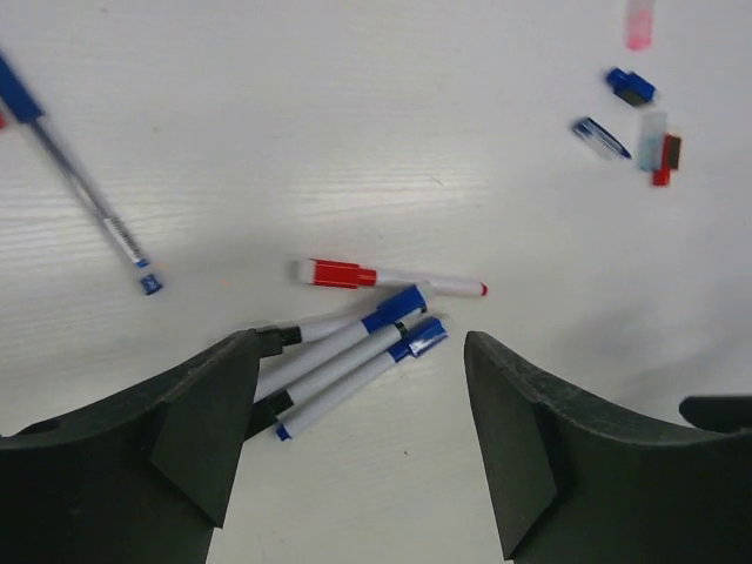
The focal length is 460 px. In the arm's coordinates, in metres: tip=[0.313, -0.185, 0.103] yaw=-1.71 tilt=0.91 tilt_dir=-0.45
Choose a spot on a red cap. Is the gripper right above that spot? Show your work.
Red cap: pixel (342, 274)
Where the gripper would land: (303, 315)
Error right in the image ≈ 0.017 m
Error up in the image ≈ 0.021 m
Image right, in the arm's axes = (cos(yaw), sin(yaw)) = (cos(-1.71), sin(-1.71)) = (-0.139, -0.990)
Image up, in the arm's axes = (-sin(yaw), cos(yaw)) = (0.990, -0.139)
Move = error right × image right + error up × image up = 0.017 × (-0.139, -0.990) + 0.021 × (0.990, -0.139) = (0.018, -0.020) m
Goal = tip + move = (0.313, -0.185) + (0.018, -0.020) = (0.331, -0.205) m
Distance to move = √(0.018² + (-0.020)²) = 0.027 m
Lined up (within 0.02 m)? 0.027 ≥ 0.02, so no
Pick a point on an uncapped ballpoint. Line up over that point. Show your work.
Uncapped ballpoint: pixel (81, 187)
Where the gripper would land: (303, 315)
Error right in the image ≈ -0.096 m
Error up in the image ≈ 0.059 m
Image right, in the arm's axes = (cos(yaw), sin(yaw)) = (cos(-1.71), sin(-1.71)) = (-0.139, -0.990)
Image up, in the arm's axes = (-sin(yaw), cos(yaw)) = (0.990, -0.139)
Move = error right × image right + error up × image up = -0.096 × (-0.139, -0.990) + 0.059 × (0.990, -0.139) = (0.072, 0.087) m
Goal = tip + move = (0.313, -0.185) + (0.072, 0.087) = (0.385, -0.098) m
Distance to move = √(0.072² + 0.087²) = 0.113 m
Lined up before moving (within 0.02 m)? 0.113 ≥ 0.02, so no
